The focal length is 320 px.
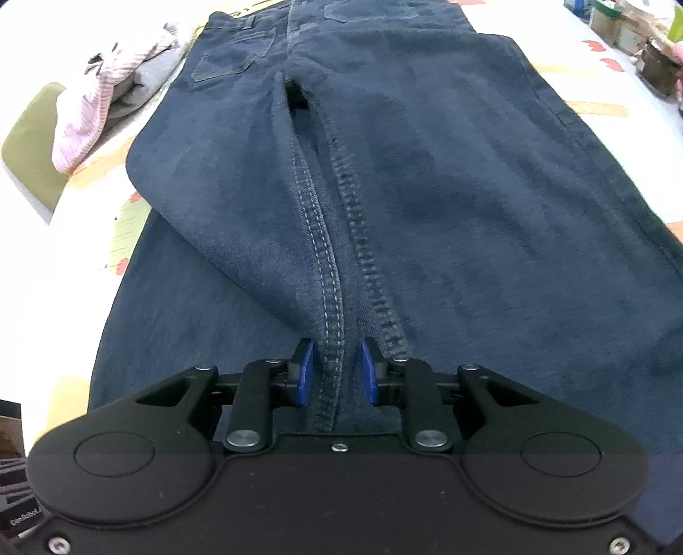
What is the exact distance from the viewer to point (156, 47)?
1.128 feet

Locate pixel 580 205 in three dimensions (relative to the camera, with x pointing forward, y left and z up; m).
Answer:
(0.188, -0.178, 0.050)

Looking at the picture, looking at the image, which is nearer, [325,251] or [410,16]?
[325,251]

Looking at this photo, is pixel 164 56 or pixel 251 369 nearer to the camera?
pixel 251 369

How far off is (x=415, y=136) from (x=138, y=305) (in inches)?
9.39

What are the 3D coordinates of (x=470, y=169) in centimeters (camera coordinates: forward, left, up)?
(20.0, -8.8, 7.1)

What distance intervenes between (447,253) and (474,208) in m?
0.037

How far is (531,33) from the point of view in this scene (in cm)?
28.7

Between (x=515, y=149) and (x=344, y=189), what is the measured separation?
13.9 centimetres

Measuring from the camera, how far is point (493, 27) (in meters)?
0.303

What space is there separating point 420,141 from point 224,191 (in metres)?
0.145

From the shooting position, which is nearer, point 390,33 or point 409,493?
point 409,493

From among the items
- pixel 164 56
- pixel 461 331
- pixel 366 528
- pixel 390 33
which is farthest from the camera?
pixel 164 56

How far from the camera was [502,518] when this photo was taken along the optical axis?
35mm

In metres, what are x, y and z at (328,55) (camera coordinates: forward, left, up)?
(0.257, 0.014, 0.209)

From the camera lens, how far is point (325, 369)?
141mm

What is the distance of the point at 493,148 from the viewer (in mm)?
208

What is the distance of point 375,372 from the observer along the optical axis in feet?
0.325

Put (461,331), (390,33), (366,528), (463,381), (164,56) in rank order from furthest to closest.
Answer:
(164,56)
(390,33)
(461,331)
(463,381)
(366,528)

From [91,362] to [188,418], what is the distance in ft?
0.875

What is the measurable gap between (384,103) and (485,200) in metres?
0.107

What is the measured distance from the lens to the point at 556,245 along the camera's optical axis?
18.0 cm

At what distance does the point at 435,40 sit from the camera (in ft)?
0.824
